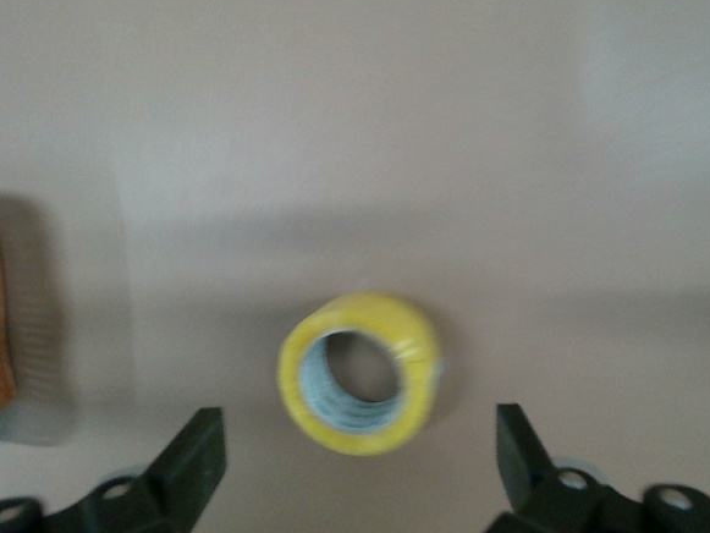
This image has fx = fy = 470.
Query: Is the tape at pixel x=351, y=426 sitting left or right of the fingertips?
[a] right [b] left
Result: b
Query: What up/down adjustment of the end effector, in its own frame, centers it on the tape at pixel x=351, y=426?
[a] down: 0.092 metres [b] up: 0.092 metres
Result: a
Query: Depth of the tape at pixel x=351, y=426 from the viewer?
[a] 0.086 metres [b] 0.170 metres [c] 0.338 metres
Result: c
